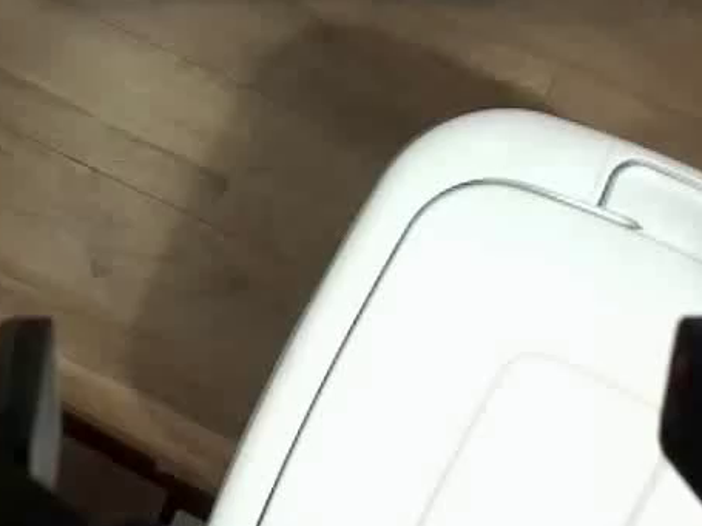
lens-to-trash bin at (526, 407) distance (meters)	0.67
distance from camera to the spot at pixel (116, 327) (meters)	1.25
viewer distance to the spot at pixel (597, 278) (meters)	0.66
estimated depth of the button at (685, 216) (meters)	0.66
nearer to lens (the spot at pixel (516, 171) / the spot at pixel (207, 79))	spot at pixel (516, 171)
